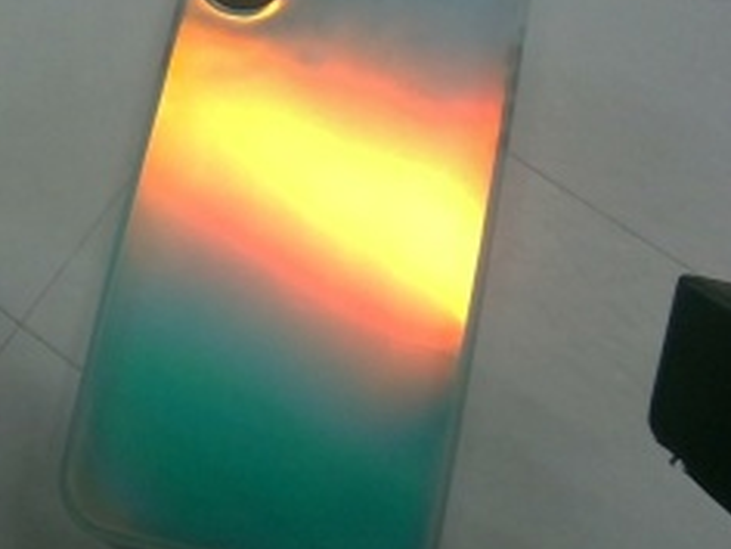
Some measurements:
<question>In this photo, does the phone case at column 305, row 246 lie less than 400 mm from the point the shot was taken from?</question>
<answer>Yep.</answer>
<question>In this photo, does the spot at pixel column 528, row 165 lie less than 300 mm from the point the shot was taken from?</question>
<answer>Yep.</answer>
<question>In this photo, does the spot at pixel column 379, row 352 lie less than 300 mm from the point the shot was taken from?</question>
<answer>Yep.</answer>
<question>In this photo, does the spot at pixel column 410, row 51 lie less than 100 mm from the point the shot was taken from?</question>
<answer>Nope.</answer>
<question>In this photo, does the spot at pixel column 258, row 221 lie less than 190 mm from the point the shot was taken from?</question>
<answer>Yep.</answer>
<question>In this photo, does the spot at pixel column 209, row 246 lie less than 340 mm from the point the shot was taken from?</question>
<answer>Yep.</answer>
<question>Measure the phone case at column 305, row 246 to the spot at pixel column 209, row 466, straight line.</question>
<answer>Roughly 51 mm.</answer>
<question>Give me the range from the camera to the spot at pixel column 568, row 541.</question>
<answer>Its depth is about 147 mm.</answer>
